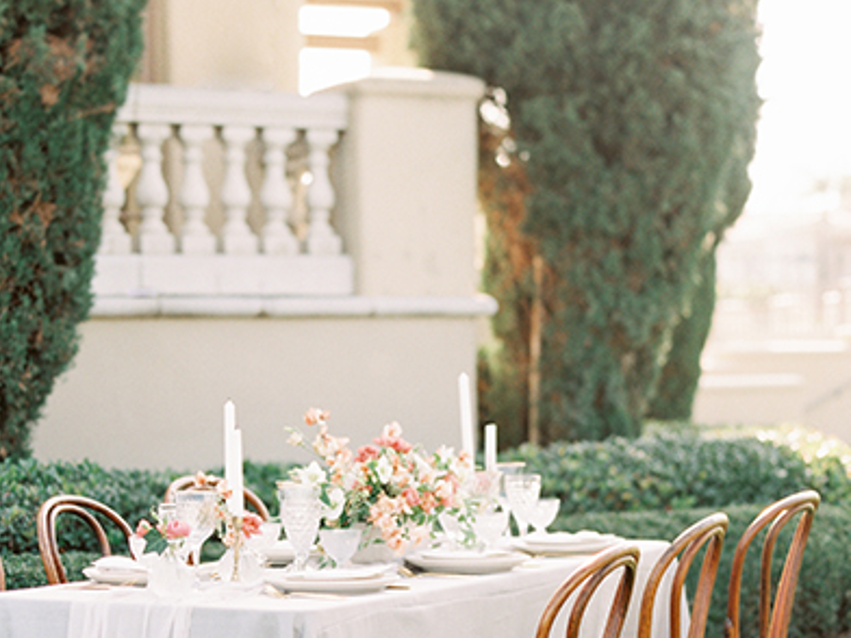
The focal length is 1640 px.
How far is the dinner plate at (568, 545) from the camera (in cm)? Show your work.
Opposite edges: (515, 543), (621, 539)
Real span ≈ 31.7 cm
Apparent span = √((621 − 515)² + (543 − 539)²) = 106 px
Distance from the camera = focal length × real span ÷ apparent span = 1640 × 31.7 ÷ 106 = 490.5 cm
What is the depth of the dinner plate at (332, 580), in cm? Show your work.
Opposite edges: (269, 584), (397, 577)
Real span ≈ 30.4 cm
Apparent span = √((397 − 269)² + (584 − 577)²) = 128 px
Distance from the camera = focal length × real span ÷ apparent span = 1640 × 30.4 ÷ 128 = 389.5 cm
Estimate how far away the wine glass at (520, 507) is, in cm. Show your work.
Opposite edges: (522, 472), (522, 535)
Real span ≈ 18.5 cm
Apparent span = 535 − 472 = 63 px
Distance from the camera = focal length × real span ÷ apparent span = 1640 × 18.5 ÷ 63 = 481.6 cm
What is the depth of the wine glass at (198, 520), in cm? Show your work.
Opposite edges: (193, 487), (197, 564)
Real span ≈ 17.9 cm
Apparent span = √((197 − 193)² + (564 − 487)²) = 77 px
Distance from the camera = focal length × real span ÷ apparent span = 1640 × 17.9 ÷ 77 = 381.2 cm
